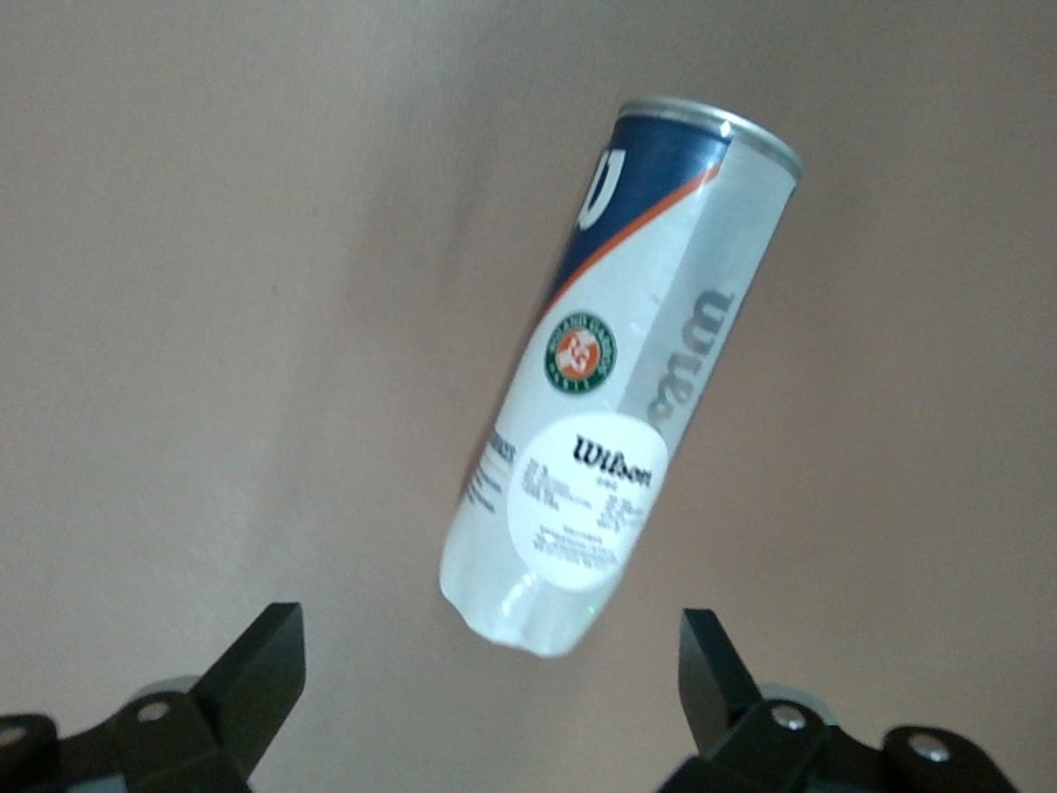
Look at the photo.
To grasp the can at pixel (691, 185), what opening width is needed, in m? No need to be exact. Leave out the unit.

0.07

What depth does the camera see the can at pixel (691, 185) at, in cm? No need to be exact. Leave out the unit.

22

